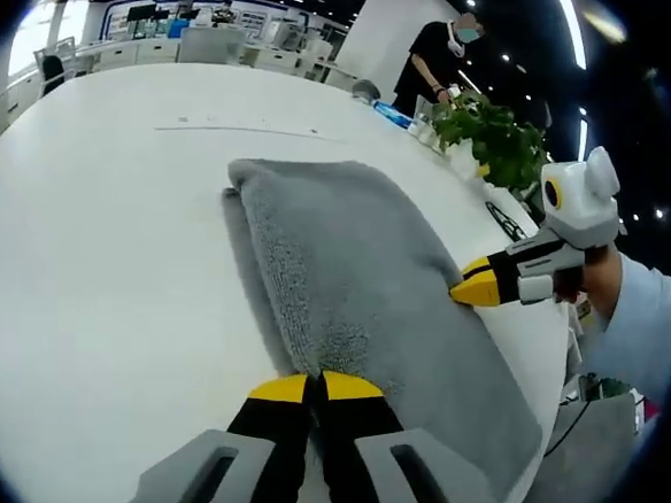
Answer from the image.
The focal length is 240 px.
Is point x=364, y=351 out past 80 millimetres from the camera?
yes

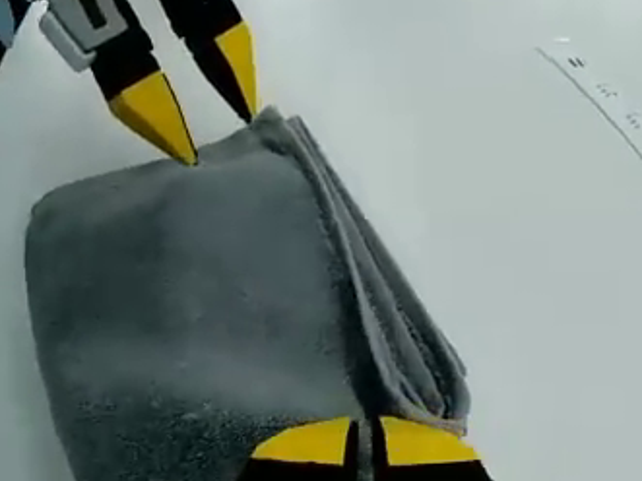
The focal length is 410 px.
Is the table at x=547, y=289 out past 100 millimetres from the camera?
yes

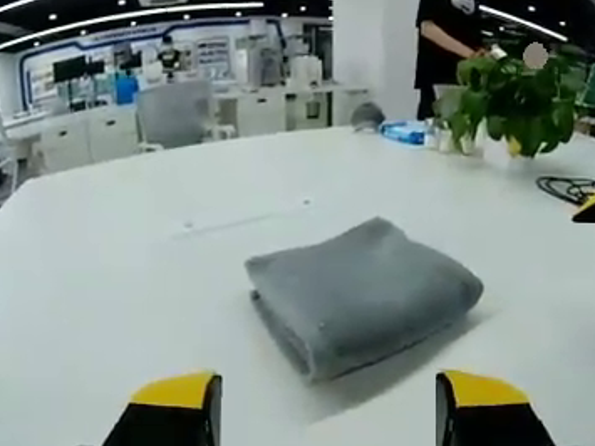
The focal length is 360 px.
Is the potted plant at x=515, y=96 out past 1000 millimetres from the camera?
no

